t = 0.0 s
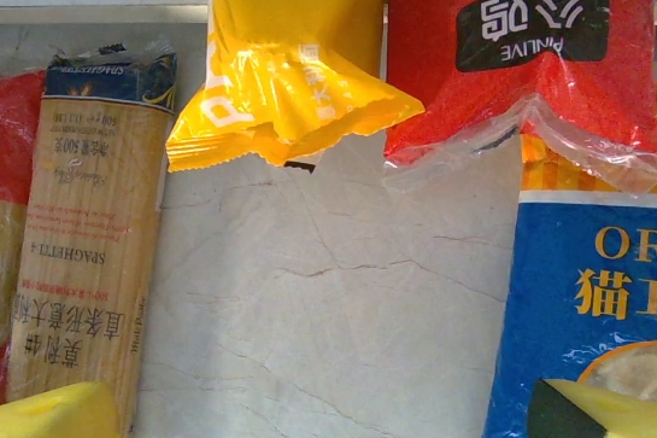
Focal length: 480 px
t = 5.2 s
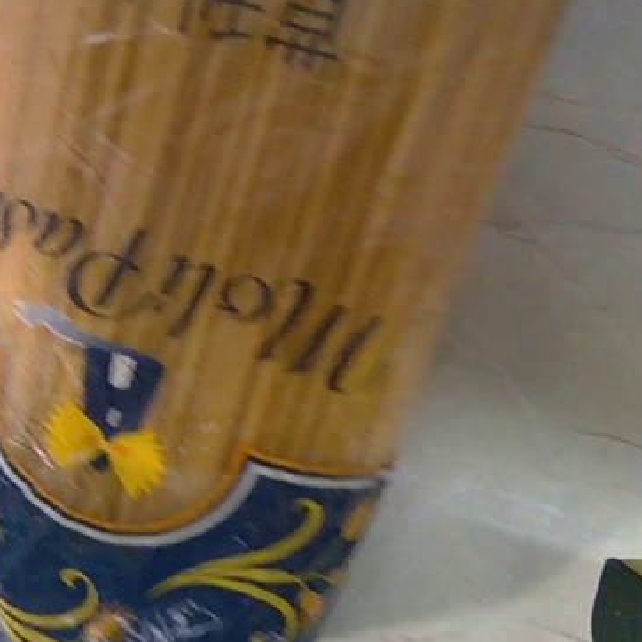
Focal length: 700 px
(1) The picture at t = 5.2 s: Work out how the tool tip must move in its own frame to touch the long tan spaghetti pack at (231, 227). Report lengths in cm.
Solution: 0.5 centimeters left, 4.5 centimeters up and 1.9 centimeters forward to get there.
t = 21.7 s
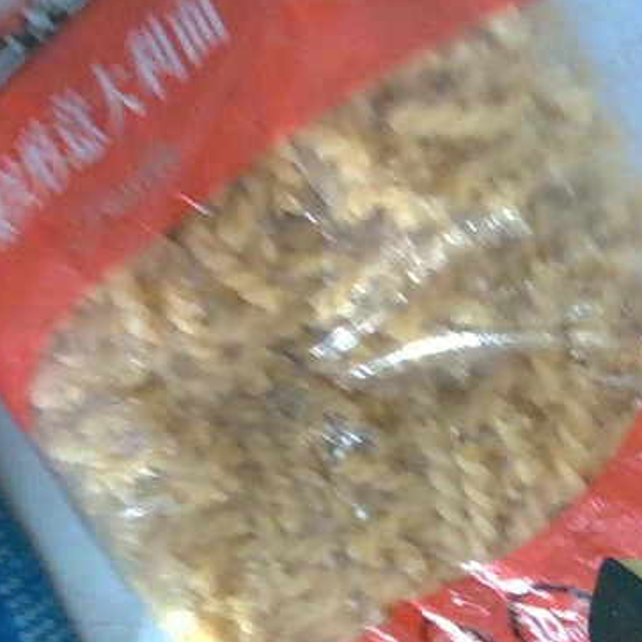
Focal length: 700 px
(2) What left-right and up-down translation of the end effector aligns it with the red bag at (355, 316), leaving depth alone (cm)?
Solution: Adjust 1.8 centimeters right and 1.5 centimeters up.
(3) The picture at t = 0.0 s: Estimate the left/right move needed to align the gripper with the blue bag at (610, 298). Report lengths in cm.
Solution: 10.1 centimeters right or so.
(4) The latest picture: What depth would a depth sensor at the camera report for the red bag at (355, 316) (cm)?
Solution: It's about 13.8 centimeters away.
